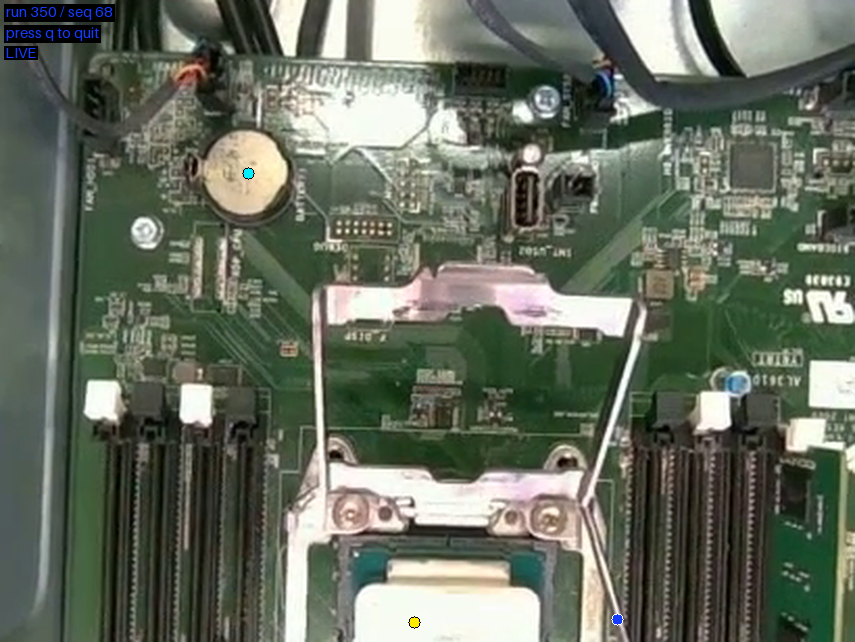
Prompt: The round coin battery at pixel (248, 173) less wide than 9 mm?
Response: No

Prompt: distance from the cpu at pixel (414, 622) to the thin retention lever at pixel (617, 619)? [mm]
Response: 50

